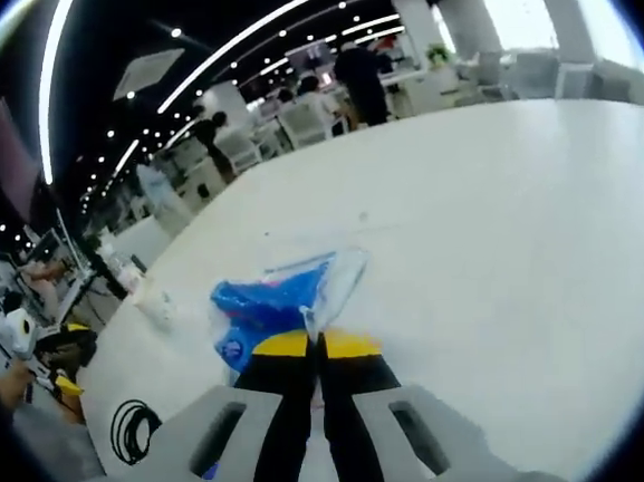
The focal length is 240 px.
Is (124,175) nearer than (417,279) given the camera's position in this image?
No

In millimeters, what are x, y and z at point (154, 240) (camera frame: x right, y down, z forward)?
(-1507, 16, 1750)

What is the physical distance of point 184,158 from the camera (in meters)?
4.364

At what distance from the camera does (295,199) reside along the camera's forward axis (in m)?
0.540

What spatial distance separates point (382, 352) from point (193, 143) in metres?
5.491

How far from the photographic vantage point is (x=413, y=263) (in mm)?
256

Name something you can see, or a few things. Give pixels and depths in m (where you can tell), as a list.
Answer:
- bag [266, 305]: 0.138 m
- cable coil [135, 426]

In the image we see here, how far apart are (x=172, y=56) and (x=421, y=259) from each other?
3.701 m

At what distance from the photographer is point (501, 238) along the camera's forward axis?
0.217 metres

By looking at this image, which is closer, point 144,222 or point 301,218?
point 301,218

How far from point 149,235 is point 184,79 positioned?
3648mm

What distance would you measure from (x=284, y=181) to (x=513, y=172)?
0.601 m

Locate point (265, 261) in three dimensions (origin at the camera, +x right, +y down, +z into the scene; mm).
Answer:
(-95, 35, 387)

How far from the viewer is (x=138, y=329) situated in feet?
1.243

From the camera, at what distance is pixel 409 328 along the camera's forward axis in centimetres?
19.9

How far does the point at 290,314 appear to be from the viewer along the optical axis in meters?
0.125

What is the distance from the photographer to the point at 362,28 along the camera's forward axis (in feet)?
12.294

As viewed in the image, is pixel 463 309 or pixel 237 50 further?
pixel 237 50
